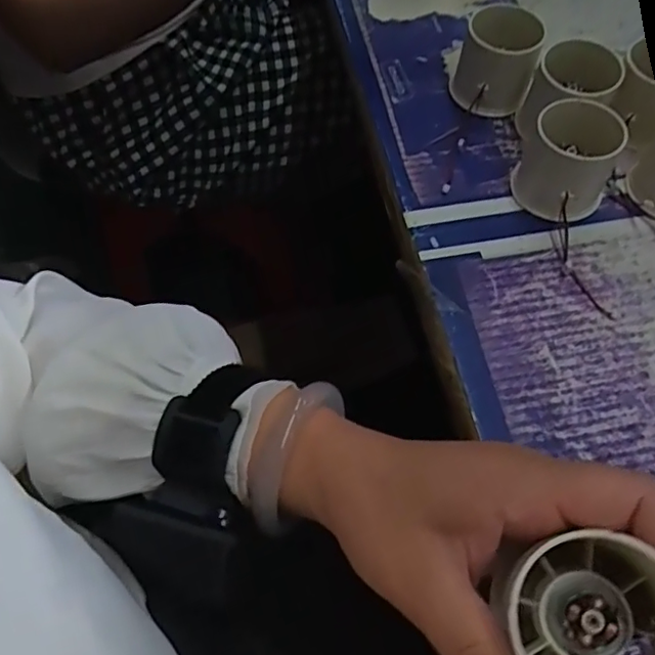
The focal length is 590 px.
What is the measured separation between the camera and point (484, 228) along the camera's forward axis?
0.374m

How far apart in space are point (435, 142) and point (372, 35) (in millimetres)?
125

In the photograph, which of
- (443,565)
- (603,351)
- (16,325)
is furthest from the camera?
(603,351)

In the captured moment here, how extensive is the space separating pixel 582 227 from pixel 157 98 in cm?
42.6

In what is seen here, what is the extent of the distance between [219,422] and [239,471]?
0.023 meters

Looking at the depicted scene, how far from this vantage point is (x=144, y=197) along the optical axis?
0.617 metres

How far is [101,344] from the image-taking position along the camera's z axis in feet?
0.903

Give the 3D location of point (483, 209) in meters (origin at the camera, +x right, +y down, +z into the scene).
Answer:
(0.100, -0.076, 0.381)

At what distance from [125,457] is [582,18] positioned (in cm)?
47.2

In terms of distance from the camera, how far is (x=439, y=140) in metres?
0.410

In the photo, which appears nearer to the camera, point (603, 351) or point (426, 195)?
point (603, 351)

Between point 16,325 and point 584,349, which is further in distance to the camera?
point 584,349

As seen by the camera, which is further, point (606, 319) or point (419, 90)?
point (419, 90)

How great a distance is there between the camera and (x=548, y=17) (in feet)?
1.553

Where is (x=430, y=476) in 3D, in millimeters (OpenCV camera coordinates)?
(36, 53, 210)

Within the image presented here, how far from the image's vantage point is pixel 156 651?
0.210 meters

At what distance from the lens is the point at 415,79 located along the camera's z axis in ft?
1.436

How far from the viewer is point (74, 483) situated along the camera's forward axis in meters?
0.283

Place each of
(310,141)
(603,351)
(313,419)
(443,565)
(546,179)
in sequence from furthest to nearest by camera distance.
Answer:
(310,141)
(546,179)
(603,351)
(313,419)
(443,565)

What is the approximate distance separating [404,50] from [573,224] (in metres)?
0.195

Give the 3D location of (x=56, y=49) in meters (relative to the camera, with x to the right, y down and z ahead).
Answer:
(-0.277, -0.284, 0.608)

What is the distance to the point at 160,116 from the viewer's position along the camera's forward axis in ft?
1.921

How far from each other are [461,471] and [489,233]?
0.205m
